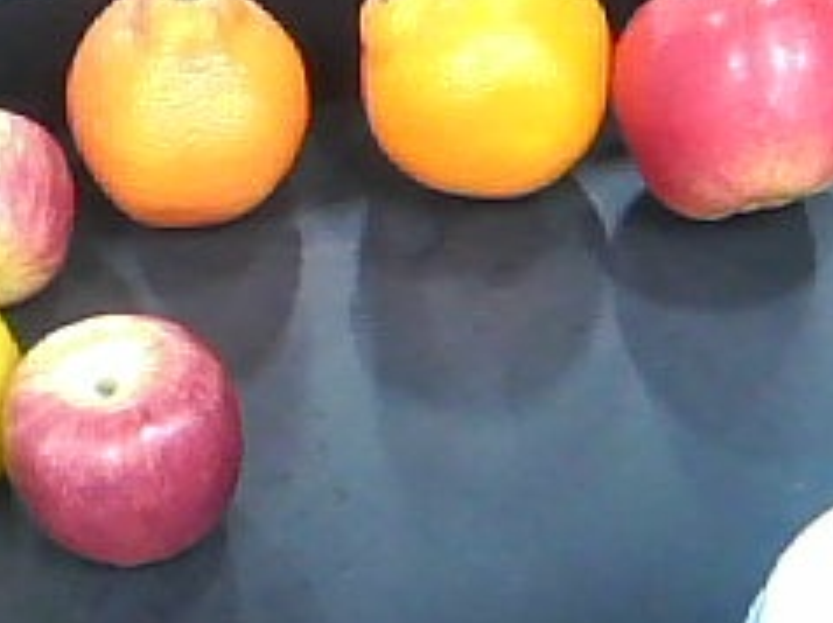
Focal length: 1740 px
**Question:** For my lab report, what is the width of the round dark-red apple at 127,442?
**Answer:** 74 mm

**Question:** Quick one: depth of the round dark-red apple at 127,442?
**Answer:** 529 mm

